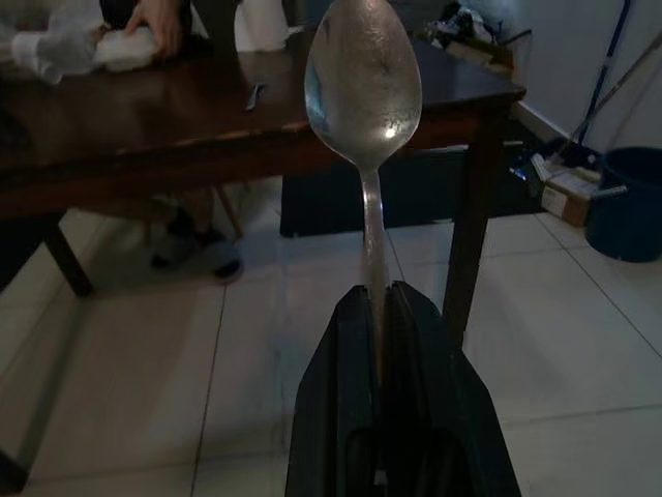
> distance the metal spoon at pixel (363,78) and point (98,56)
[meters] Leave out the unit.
0.858
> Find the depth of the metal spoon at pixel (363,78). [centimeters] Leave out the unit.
12.9
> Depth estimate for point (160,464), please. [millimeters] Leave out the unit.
855
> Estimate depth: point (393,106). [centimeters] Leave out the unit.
12.9
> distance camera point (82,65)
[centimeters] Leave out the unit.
79.2
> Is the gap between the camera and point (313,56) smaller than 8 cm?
No.
